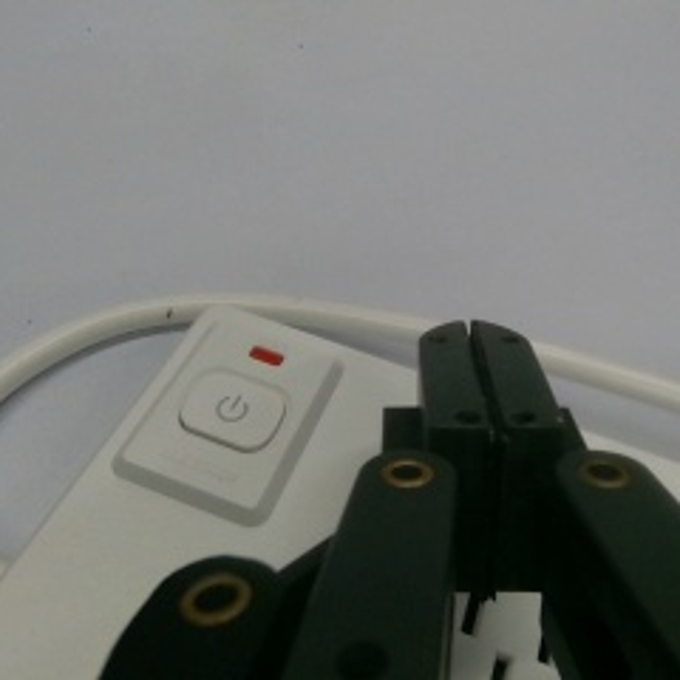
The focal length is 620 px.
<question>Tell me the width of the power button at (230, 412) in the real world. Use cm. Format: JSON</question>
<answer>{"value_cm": 1.8}</answer>
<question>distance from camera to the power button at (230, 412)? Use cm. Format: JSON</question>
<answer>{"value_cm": 11.3}</answer>
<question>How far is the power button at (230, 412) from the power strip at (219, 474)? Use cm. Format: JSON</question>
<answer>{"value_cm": 1.2}</answer>
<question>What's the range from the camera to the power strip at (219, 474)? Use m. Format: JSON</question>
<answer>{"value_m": 0.106}</answer>
